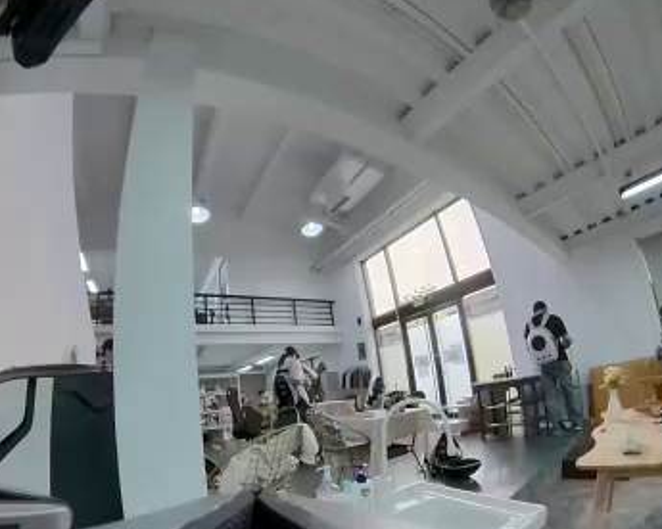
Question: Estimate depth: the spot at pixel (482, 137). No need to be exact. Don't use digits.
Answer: two hundred twenty-eight centimetres

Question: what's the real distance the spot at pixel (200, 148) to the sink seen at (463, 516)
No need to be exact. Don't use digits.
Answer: six hundred twenty-nine centimetres

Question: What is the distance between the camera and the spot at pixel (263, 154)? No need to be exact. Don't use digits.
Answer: five hundred eighty centimetres

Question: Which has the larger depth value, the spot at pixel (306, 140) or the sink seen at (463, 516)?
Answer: the spot at pixel (306, 140)

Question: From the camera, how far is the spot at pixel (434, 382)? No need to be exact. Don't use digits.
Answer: five hundred sixty-five centimetres

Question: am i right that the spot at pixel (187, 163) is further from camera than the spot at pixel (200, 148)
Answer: no

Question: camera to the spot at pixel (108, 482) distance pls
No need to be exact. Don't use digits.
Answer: sixty-four centimetres

